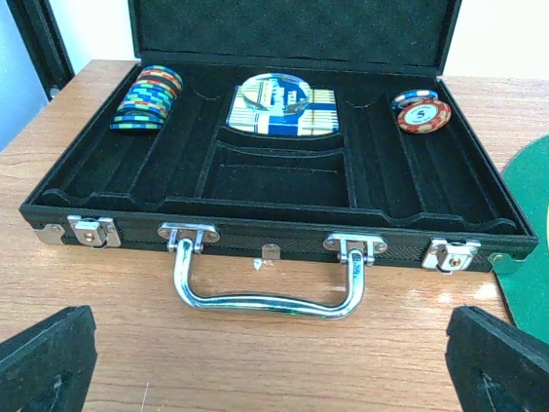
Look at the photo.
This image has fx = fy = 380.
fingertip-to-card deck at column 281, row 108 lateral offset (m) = right 0.01
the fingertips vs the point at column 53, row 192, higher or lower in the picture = lower
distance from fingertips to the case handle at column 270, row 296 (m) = 0.11
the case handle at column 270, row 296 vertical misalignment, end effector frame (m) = down 0.06
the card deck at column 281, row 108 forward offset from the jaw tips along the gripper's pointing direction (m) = 0.24
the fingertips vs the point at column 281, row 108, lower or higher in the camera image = lower
